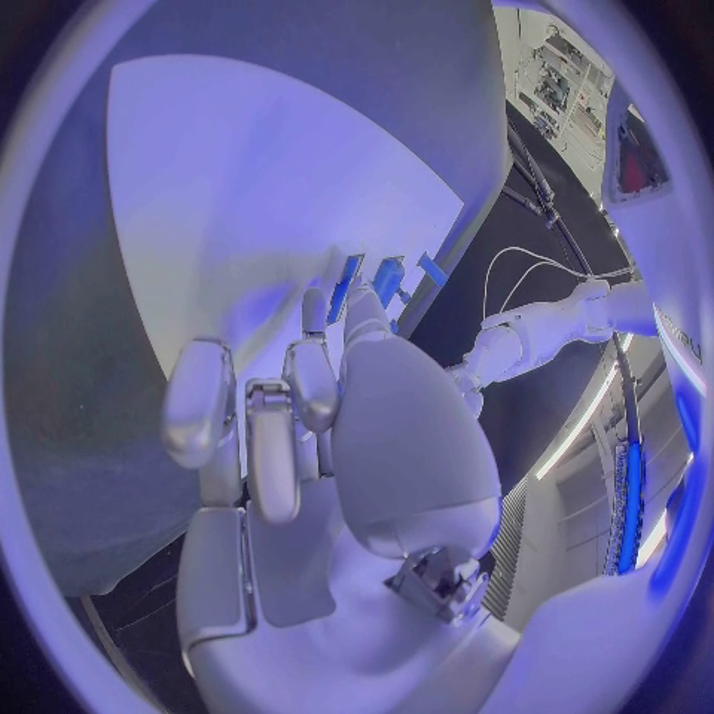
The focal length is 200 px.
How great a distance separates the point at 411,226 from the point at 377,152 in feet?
0.338

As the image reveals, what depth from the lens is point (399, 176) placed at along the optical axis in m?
0.122

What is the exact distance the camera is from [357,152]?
86 millimetres

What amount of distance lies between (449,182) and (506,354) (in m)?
0.283

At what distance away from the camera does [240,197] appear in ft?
0.204

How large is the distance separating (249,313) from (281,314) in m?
0.027

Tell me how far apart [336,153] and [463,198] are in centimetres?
27.7

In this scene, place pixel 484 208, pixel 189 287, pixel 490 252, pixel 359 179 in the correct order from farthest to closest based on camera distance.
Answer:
pixel 490 252
pixel 484 208
pixel 359 179
pixel 189 287

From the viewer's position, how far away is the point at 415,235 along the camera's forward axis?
20.7 centimetres

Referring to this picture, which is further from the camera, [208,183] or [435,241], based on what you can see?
[435,241]

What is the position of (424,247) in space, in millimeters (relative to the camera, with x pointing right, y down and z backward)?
(103, -122, -255)

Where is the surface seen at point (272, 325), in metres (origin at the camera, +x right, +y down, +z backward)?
(-0.053, -0.017, -0.129)

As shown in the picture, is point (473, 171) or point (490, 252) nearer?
point (473, 171)

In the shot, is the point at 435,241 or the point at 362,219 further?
the point at 435,241

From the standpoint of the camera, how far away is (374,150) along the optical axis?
3.62 inches

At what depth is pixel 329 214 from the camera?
104mm

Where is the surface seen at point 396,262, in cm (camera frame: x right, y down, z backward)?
(3.8, -6.3, -15.8)

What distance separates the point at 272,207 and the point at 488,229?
0.781m

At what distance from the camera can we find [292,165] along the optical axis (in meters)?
0.069

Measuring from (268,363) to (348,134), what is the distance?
0.450 ft

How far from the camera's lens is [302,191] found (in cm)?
8.2

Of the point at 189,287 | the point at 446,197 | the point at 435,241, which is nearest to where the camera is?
the point at 189,287

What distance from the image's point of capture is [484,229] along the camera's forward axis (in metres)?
0.572
